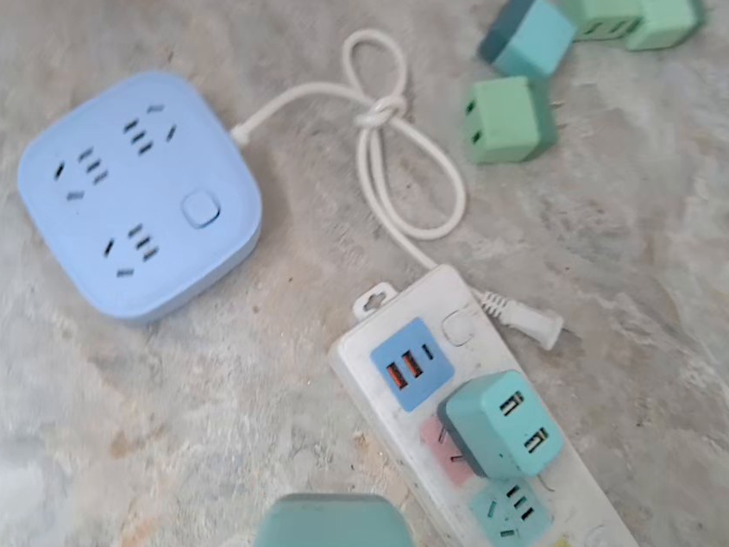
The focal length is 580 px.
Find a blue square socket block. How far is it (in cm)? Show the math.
Pixel: (133, 179)
Edges: (80, 106), (205, 287)
Size in the image = √((205 − 80)² + (287 − 106)²) = 220 px
Actual size ≈ 10.4 cm
Distance from the camera = focal length × actual size ÷ size in the image = 580 × 10.4 ÷ 220 = 27.4 cm
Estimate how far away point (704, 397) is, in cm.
37.1
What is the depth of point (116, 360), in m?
0.301
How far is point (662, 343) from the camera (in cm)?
37.3
